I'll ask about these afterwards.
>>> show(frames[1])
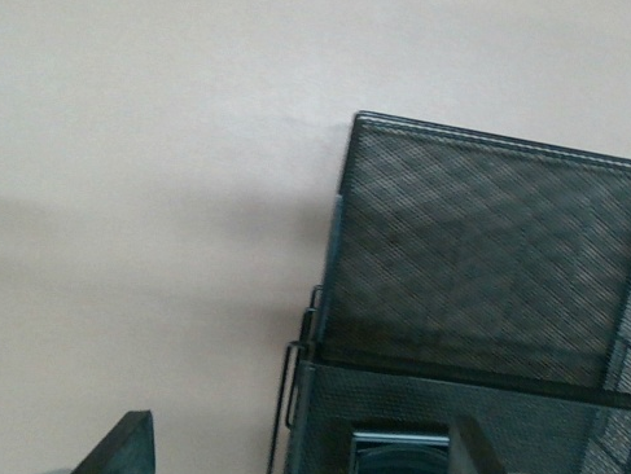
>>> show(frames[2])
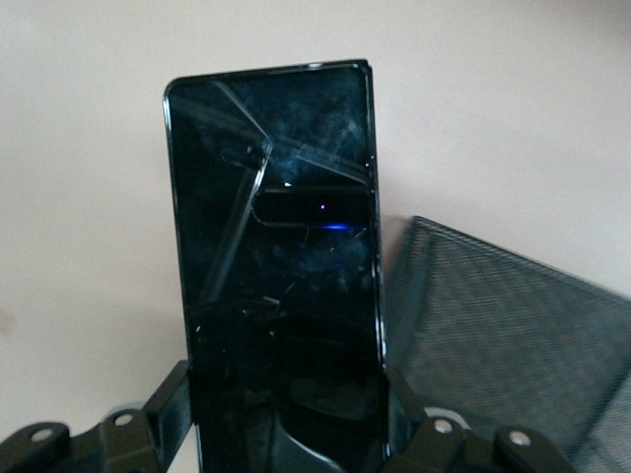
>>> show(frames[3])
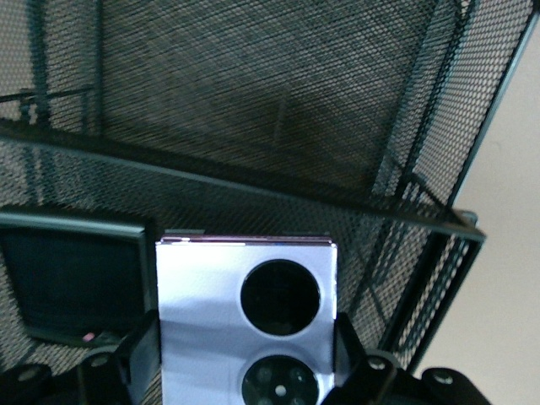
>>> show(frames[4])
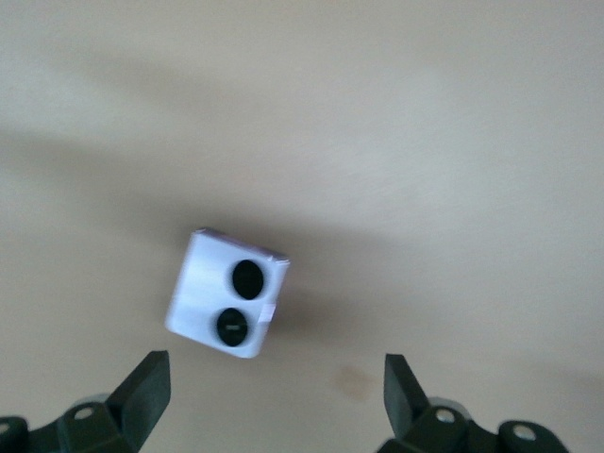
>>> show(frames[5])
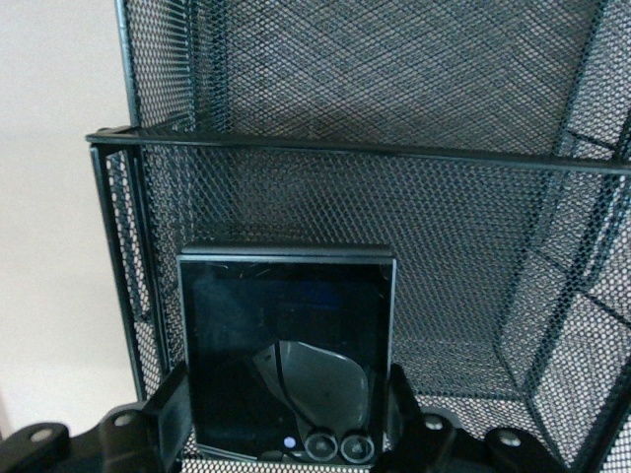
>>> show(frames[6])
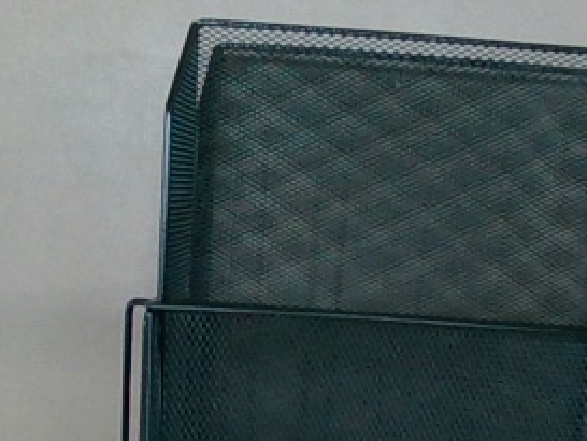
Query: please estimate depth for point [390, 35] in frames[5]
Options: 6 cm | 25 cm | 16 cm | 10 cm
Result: 25 cm
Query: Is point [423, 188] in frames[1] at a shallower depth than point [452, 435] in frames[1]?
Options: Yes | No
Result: No
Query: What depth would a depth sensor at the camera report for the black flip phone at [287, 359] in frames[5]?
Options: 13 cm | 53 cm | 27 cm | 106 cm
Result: 13 cm
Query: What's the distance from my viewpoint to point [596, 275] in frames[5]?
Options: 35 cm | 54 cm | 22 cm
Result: 22 cm
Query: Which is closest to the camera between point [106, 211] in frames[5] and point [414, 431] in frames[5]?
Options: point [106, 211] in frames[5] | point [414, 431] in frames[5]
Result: point [414, 431] in frames[5]
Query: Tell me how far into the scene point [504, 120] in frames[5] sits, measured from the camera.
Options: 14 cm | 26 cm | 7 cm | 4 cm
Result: 26 cm
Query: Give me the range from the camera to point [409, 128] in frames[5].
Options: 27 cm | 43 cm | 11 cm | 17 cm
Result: 27 cm
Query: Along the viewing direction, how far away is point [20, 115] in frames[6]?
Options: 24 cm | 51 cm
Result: 51 cm
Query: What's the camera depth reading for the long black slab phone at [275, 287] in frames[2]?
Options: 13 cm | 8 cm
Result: 13 cm
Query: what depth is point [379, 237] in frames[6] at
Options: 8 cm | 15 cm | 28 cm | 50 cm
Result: 50 cm
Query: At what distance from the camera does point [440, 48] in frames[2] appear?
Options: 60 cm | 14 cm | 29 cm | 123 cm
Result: 29 cm
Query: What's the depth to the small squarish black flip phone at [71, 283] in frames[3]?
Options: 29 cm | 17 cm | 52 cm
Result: 17 cm
